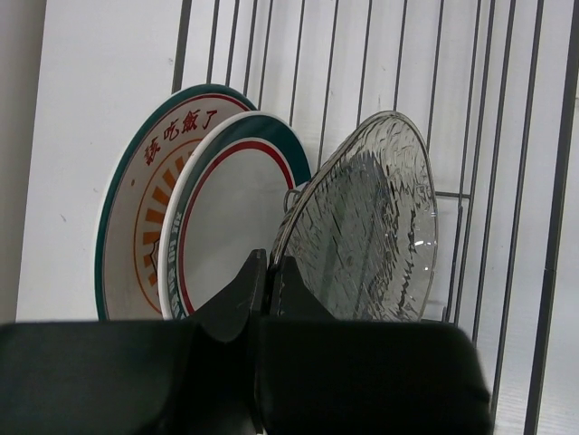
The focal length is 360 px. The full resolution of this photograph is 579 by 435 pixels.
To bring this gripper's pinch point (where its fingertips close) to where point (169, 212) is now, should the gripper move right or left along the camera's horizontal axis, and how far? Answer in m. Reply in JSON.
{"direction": "left", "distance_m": 0.052}

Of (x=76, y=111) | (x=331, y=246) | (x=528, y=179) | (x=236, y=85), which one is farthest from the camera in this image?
(x=76, y=111)

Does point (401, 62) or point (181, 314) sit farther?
point (401, 62)

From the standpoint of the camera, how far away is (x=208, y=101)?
0.215m

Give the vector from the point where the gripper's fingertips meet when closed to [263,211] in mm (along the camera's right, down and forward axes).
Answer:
(-14, -24, 121)

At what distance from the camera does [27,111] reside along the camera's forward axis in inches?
15.49

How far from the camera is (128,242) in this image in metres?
0.183

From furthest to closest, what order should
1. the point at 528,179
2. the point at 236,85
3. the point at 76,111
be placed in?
1. the point at 76,111
2. the point at 236,85
3. the point at 528,179

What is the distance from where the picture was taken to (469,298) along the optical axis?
31.8 centimetres

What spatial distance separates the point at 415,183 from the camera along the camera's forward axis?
0.697ft

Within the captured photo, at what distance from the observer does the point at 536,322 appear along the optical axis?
30.9cm

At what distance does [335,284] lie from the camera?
0.611 feet

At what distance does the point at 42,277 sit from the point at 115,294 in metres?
0.284

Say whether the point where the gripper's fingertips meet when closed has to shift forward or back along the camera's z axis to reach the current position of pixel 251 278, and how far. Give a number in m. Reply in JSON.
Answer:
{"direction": "back", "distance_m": 0.040}

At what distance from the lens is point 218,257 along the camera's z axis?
23.1 cm

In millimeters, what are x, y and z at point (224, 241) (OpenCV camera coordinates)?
(-43, 14, 235)

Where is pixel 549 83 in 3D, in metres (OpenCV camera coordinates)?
(0.230, -0.121, 0.311)

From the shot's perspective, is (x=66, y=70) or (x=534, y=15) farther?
(x=66, y=70)

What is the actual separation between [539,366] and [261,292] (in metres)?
0.326

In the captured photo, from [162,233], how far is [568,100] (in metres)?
0.353

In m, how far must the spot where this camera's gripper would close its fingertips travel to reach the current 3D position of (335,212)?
0.045

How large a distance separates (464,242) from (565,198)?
9.3 cm

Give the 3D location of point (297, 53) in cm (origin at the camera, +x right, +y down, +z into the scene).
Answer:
(0.7, -16.2, 34.3)

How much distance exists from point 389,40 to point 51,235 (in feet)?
1.318

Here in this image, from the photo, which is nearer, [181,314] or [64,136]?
[181,314]

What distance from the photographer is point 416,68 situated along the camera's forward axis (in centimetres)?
32.8

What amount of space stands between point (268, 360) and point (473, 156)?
13.43 inches
